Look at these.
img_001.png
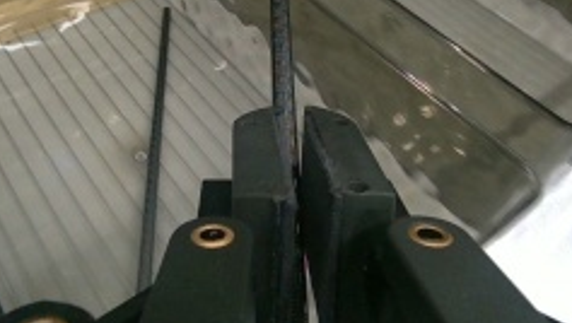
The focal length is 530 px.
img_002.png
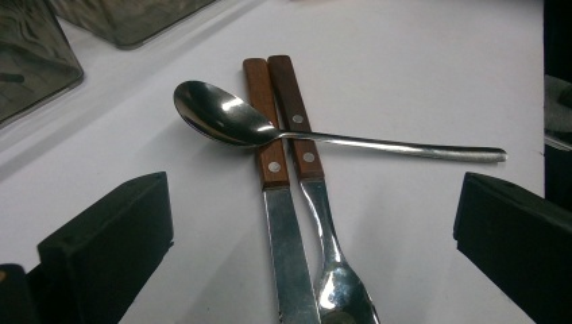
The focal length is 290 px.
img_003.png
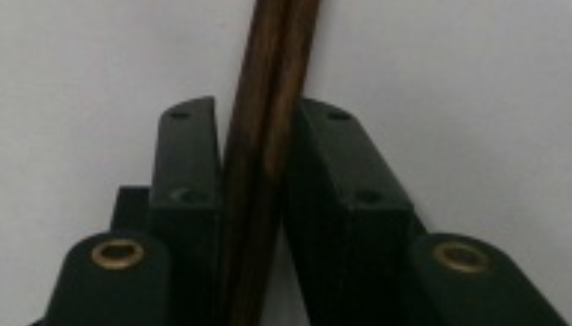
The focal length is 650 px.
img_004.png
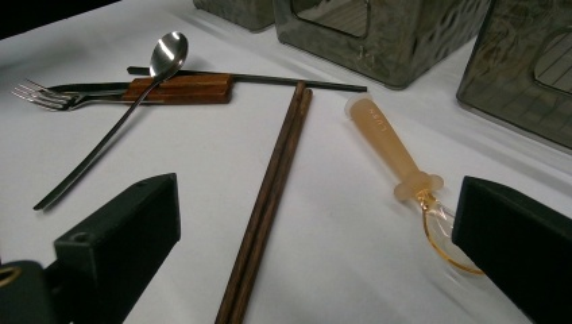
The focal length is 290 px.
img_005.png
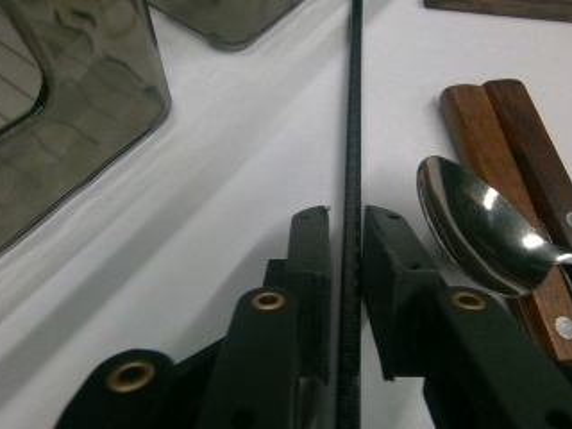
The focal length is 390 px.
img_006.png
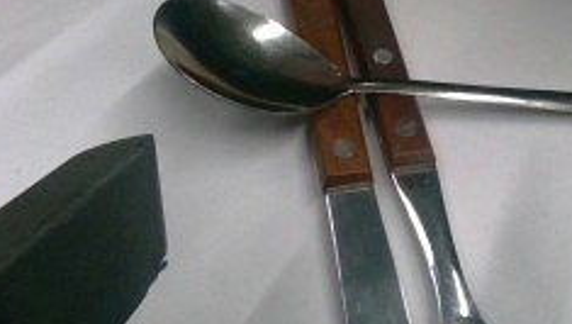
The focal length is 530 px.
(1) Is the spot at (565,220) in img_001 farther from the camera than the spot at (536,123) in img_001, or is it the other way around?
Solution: The spot at (565,220) in img_001 is deeper.
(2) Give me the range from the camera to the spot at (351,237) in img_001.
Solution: The camera is 8.0 centimeters from the spot at (351,237) in img_001.
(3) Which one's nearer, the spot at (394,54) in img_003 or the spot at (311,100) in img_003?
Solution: Going with the spot at (311,100) in img_003.
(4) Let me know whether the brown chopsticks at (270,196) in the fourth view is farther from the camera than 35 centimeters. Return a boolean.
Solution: False
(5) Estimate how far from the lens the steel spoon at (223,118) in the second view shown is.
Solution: Roughly 13.8 centimeters from the viewpoint.
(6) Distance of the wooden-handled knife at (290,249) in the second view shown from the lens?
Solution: The wooden-handled knife at (290,249) in the second view shown sits about 12.3 centimeters away.
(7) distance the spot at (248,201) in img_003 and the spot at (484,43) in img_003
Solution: That's roughly 6.1 centimeters.
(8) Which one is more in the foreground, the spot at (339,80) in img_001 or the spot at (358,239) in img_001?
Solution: Looks like the spot at (358,239) in img_001.
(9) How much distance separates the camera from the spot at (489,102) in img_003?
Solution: 12.2 centimeters, roughly.
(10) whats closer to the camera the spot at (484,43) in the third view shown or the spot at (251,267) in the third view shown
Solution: The spot at (251,267) in the third view shown is nearer.
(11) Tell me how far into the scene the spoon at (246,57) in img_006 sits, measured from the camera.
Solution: Maybe 13.9 centimeters.
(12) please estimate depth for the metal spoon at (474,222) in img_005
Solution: That's 9.0 centimeters.
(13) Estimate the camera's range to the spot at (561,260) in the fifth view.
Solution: The depth is 10.7 centimeters.
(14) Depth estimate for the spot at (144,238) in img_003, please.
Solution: 6.9 centimeters or so.
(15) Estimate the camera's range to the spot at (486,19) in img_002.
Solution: I'd say 28.6 centimeters.
